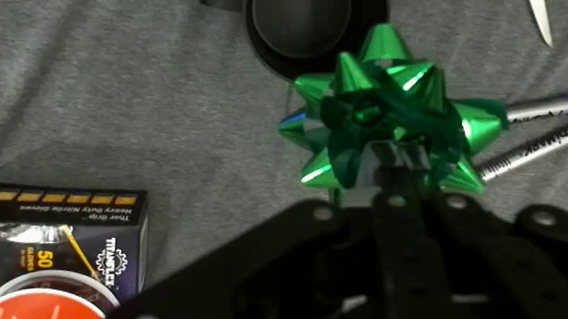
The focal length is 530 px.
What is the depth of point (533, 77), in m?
0.45
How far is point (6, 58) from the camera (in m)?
0.38
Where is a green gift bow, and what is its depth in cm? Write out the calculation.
Position in the image: (377, 101)
Edges: (305, 105), (504, 109)
Size in the image = sqrt((504 - 305)^2 + (109 - 105)^2) = 199 px
Actual size ≈ 7.0 cm
Distance = focal length * actual size / size in the image = 530 * 7.0 / 199 = 18.6 cm
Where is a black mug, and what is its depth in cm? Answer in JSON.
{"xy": [313, 1], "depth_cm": 37.5}
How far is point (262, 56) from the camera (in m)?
0.33
